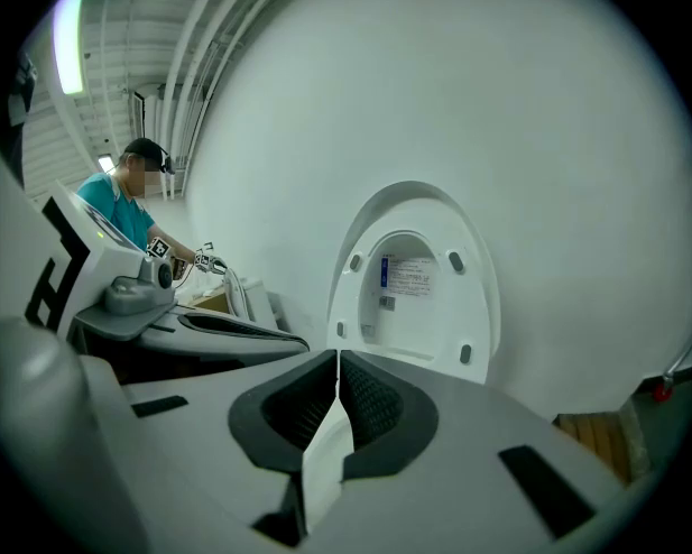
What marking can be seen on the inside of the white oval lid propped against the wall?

It has a printed label with small text and a blue strip along one side.

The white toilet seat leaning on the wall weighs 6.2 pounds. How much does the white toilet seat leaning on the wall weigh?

The white toilet seat weighs 6.2 pounds.

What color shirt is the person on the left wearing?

Teal

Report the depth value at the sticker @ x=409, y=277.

I'd say 42.1 centimeters.

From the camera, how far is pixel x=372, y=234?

41.3 centimeters, roughly.

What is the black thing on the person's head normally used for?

Covering or shading the head

